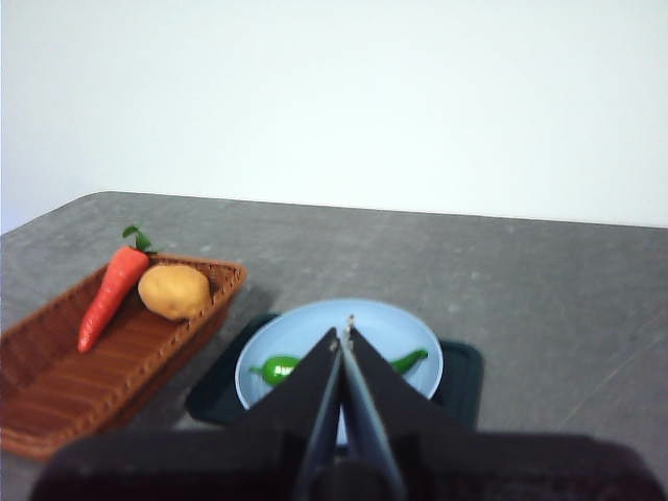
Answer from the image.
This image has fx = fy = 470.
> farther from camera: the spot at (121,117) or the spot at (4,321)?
The spot at (121,117).
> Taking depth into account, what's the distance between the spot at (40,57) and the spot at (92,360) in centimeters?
69.8 cm.
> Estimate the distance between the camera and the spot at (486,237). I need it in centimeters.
70.9 cm.
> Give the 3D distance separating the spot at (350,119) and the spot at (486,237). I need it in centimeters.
28.9 cm.
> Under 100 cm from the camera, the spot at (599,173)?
Yep.
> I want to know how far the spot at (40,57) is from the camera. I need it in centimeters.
90.6 cm.
